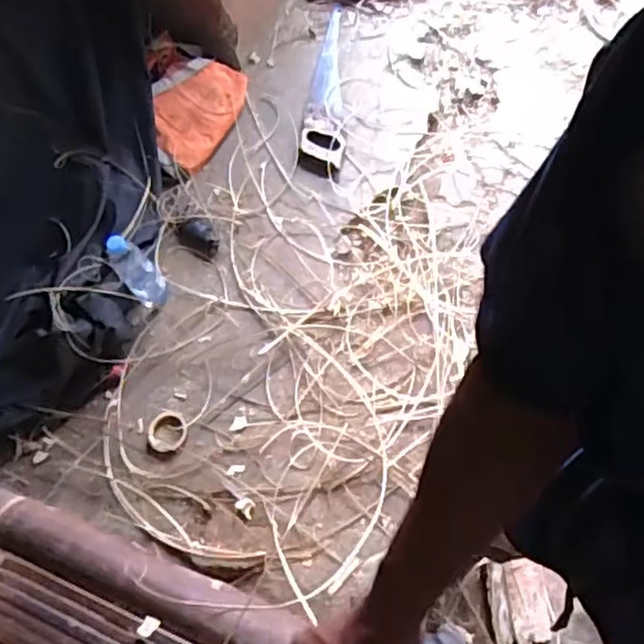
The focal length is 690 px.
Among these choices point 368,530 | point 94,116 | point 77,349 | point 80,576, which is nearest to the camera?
point 80,576

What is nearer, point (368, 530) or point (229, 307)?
point (368, 530)

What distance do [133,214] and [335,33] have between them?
2.289 feet

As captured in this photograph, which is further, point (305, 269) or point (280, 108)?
point (280, 108)

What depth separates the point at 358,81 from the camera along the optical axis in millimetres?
1666

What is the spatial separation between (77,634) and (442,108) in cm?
130.6

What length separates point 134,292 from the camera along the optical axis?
1447mm

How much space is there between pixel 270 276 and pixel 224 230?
0.550 feet

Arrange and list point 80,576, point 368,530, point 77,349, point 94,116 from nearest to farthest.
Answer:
point 80,576 < point 368,530 < point 77,349 < point 94,116

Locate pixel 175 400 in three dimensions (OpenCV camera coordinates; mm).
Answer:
(-293, 154, 1434)

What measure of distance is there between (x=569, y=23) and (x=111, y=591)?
5.276 feet

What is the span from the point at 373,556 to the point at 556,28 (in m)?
1.331

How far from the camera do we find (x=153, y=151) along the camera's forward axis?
1601mm

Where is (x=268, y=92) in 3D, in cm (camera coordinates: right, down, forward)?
(-13.3, -57.7, 169.5)

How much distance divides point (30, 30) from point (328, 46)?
27.14 inches

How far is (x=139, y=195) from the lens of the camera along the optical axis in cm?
153.9

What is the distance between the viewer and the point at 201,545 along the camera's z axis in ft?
4.394

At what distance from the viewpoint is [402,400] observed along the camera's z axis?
1379 millimetres

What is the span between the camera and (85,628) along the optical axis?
996 millimetres

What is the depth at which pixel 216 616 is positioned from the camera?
96.2 cm

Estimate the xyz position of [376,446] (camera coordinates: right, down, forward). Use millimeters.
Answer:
(107, 236, 1346)

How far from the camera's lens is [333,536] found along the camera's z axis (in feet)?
4.310

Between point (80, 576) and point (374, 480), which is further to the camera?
point (374, 480)
